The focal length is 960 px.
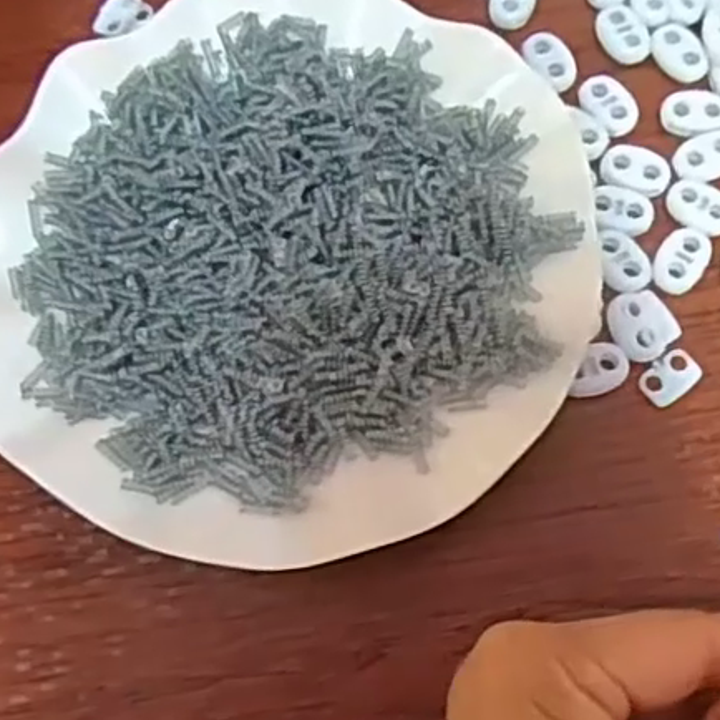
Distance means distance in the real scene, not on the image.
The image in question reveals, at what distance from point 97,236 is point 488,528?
149mm

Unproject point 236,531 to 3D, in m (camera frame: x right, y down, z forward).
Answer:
(-0.034, 0.047, 0.265)

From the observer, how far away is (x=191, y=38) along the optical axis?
31.9 centimetres

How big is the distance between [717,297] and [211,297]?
0.516 ft

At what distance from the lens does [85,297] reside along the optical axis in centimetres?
29.5

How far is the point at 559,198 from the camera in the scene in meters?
0.290

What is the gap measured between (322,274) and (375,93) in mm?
63

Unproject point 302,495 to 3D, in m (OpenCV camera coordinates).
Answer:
(-0.016, 0.038, 0.269)

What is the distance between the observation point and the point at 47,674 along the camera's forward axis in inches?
10.95

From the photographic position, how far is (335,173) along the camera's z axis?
0.299m

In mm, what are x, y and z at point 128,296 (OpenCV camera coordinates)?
(-70, -19, 295)

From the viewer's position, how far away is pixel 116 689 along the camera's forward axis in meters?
0.277

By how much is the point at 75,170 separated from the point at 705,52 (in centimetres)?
20.9

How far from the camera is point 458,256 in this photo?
28.8cm

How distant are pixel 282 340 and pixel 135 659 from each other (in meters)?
0.103

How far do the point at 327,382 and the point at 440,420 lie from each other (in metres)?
0.036

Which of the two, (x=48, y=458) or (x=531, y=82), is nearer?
(x=48, y=458)

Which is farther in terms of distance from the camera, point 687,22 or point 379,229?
point 687,22

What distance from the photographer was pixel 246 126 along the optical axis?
0.308 meters

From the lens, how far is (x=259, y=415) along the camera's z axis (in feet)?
0.916
